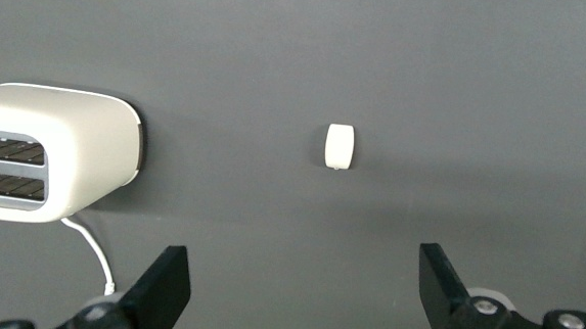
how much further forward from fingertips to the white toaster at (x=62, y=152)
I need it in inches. 10.3
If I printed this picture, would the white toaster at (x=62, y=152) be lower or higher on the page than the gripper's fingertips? higher
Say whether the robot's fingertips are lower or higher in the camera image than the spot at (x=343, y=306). higher
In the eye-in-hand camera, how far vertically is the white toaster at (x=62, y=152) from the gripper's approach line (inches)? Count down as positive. -0.2
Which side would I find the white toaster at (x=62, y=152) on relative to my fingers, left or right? left
